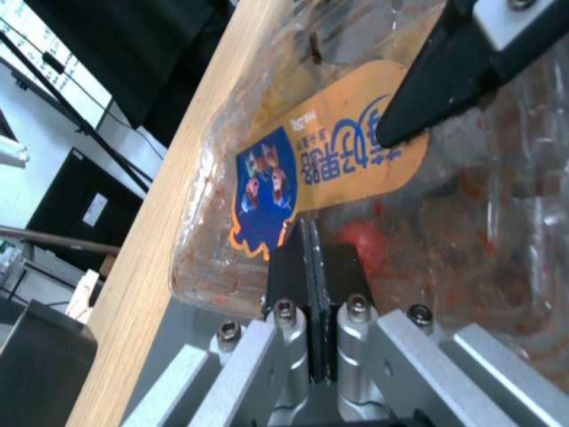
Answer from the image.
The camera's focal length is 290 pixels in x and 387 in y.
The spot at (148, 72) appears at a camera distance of 0.84m.
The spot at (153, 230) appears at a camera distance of 0.33m.
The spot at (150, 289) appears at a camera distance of 0.28m.
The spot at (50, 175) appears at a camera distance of 1.88m.
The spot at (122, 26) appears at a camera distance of 0.78m.
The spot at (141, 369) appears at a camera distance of 0.23m.
